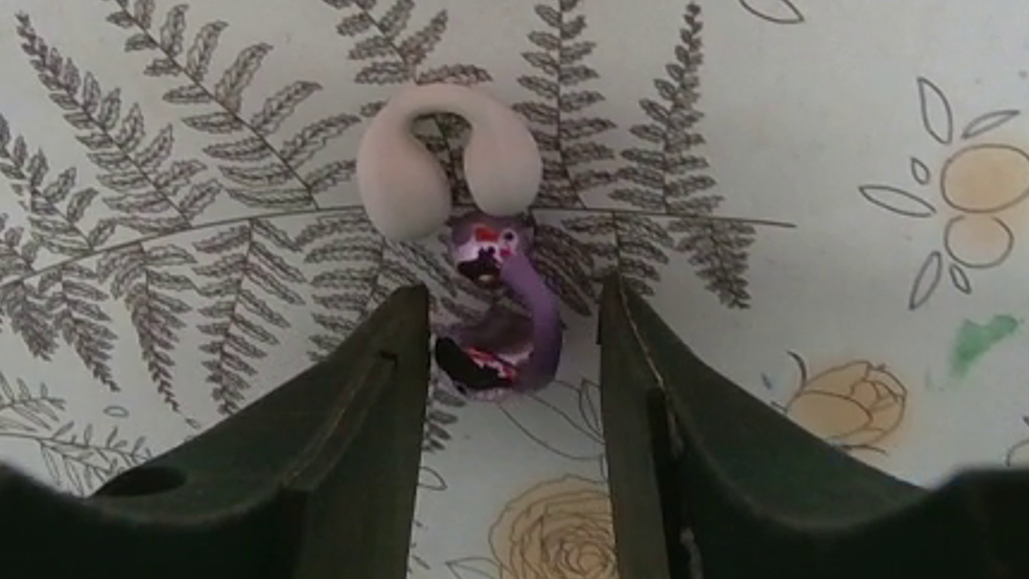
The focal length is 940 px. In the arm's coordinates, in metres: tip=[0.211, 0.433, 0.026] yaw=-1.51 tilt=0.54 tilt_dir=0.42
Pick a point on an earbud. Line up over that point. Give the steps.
Earbud: at (403, 185)
Spot straight below the gripper: (517, 303)
Offset right in the image: about -0.016 m
Offset up in the image: about 0.022 m
Image right, in the arm's axes = (cos(yaw), sin(yaw)) = (cos(-1.51), sin(-1.51)) = (0.061, -0.998)
Image up, in the arm's axes = (-sin(yaw), cos(yaw)) = (0.998, 0.061)
Move = offset right * image right + offset up * image up = -0.016 * (0.061, -0.998) + 0.022 * (0.998, 0.061) = (0.021, 0.017) m
Target = tip + move = (0.211, 0.433) + (0.021, 0.017) = (0.232, 0.450) m
Length of the move = sqrt(0.021^2 + 0.017^2) = 0.027 m
Lined up to begin with (within 0.02 m)? 0.027 >= 0.02, so no
